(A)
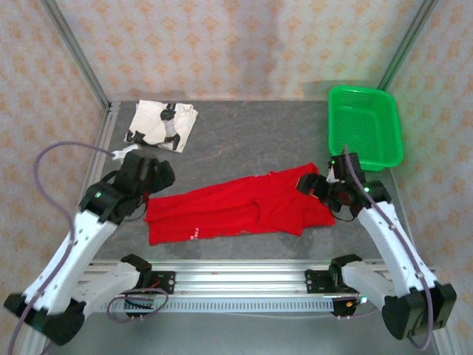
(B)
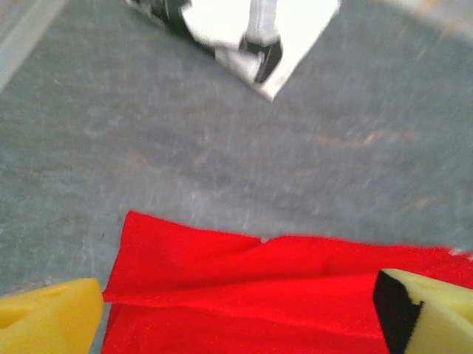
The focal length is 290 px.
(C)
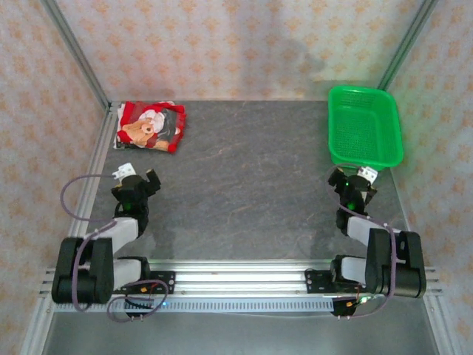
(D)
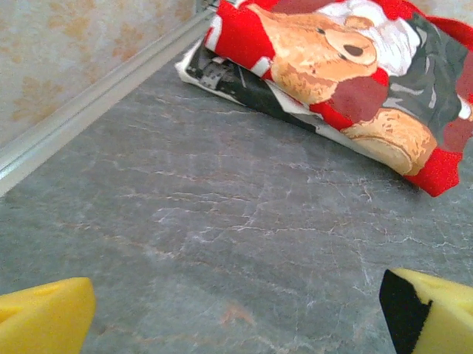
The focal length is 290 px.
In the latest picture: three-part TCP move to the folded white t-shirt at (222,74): Left 1.4 cm, up 4.3 cm and forward 19.9 cm
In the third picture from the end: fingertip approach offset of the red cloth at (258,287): 15.0 cm
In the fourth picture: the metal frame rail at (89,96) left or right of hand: Left
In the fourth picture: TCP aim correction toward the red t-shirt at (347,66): Right 8.5 cm and up 5.2 cm
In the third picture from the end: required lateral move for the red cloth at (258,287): Right
